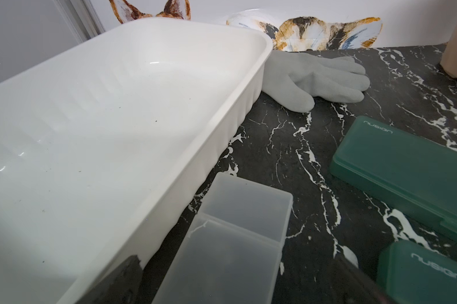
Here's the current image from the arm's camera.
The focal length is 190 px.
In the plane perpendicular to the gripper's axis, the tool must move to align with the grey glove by nine centimetres right and six centimetres up.
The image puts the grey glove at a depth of twenty-seven centimetres.
